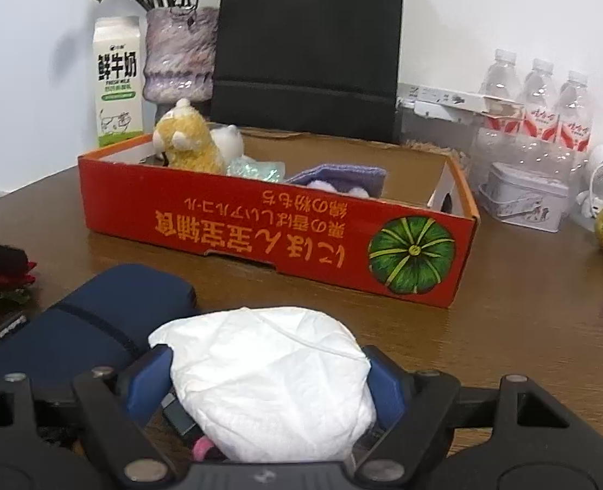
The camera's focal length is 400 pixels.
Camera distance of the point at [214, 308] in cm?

25.2 cm

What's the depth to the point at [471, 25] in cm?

49.9 cm

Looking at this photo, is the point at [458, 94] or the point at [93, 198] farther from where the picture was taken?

the point at [458, 94]

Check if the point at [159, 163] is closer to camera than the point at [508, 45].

yes

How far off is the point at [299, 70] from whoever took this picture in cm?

49.0 cm

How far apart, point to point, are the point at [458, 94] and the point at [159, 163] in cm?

35.8 cm

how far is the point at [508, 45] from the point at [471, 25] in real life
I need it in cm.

6.2 cm

